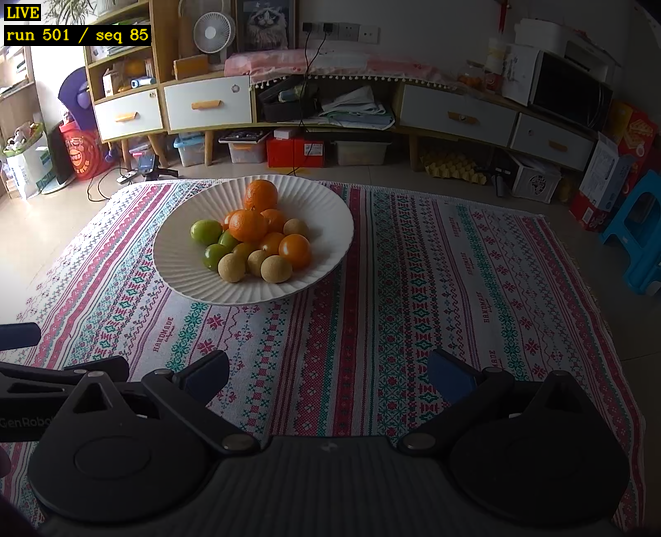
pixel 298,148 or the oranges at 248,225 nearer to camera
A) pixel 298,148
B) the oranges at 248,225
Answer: B
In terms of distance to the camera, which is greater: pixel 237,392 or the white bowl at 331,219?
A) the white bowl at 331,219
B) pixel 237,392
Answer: A
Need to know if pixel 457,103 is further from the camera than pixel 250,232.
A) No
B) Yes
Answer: B
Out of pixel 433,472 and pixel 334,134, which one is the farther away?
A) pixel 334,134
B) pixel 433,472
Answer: A
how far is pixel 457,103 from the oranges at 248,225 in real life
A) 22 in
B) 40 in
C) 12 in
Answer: B
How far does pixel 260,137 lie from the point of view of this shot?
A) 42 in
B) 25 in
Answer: A
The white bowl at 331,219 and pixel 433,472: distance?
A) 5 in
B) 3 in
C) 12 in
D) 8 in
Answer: C
